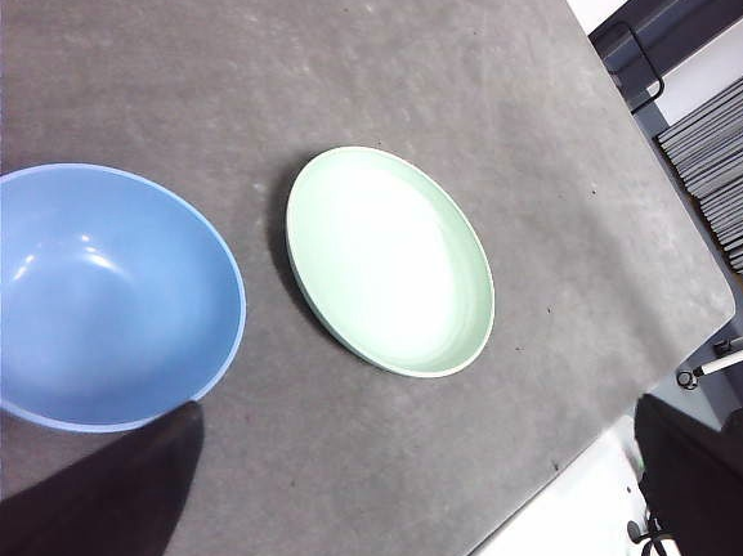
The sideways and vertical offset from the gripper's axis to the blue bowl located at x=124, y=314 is 166 mm left and 65 mm down.
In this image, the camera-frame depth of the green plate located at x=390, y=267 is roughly 473 mm.
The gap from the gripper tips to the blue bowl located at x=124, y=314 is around 263 mm.
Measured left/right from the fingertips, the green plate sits 26 mm left.
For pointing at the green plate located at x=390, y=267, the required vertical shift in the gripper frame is down.
